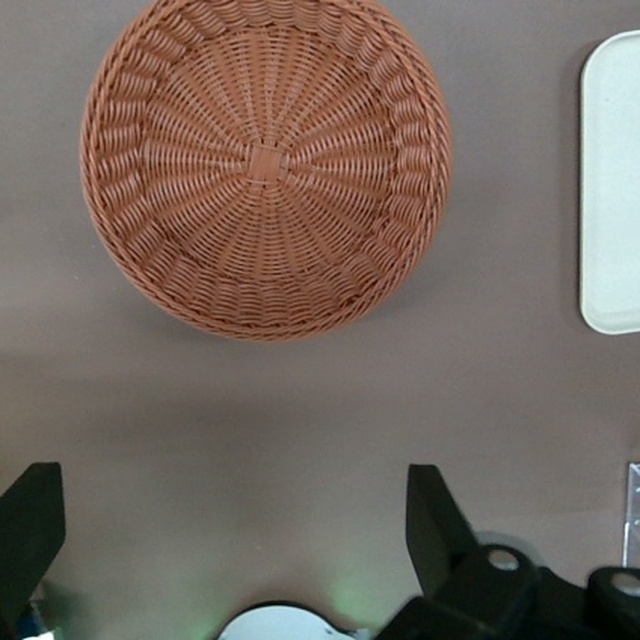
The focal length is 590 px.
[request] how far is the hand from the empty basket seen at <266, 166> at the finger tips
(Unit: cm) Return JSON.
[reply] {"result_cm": 37.4}
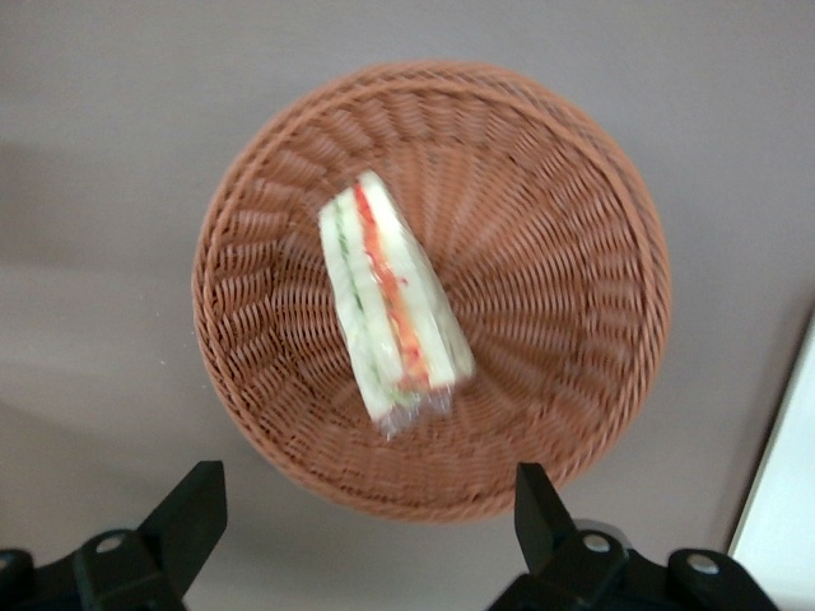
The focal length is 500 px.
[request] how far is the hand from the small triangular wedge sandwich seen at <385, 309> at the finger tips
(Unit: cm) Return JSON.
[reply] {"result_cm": 10.7}
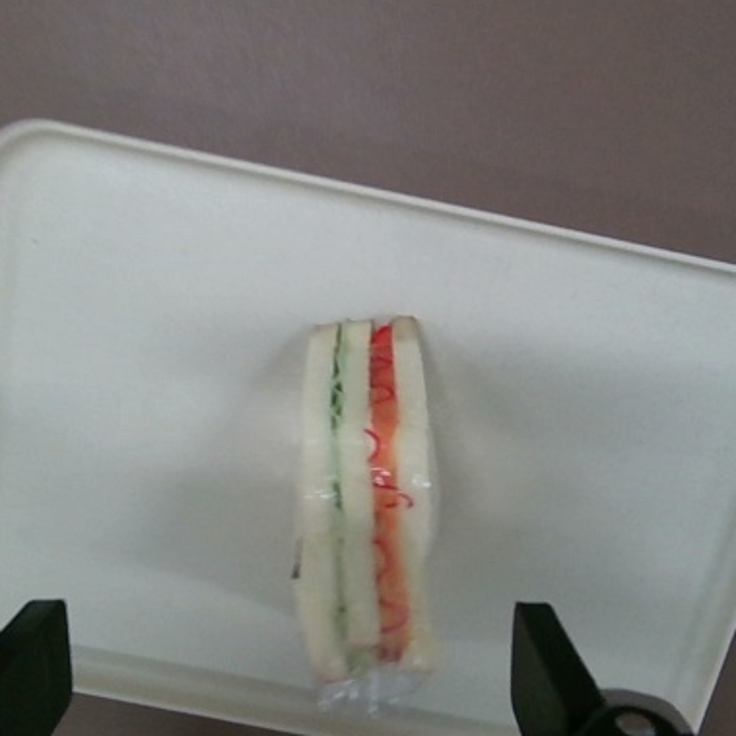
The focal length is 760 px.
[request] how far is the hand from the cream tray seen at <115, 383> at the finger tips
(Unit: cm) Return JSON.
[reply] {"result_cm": 20.9}
